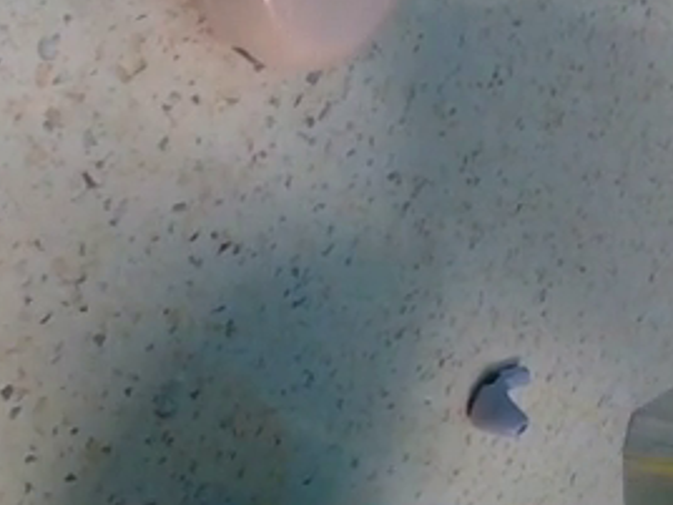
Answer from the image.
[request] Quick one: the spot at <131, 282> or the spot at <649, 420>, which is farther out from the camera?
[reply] The spot at <131, 282>
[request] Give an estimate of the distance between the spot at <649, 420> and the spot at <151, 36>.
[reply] 9.6 cm
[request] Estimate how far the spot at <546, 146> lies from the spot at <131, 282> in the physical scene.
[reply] 16.0 cm
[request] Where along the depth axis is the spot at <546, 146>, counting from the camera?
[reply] 29.6 cm
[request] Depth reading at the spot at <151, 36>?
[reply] 15.9 cm
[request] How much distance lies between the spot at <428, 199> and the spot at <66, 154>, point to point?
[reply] 11.7 cm
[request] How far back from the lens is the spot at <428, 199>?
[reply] 25.0 cm
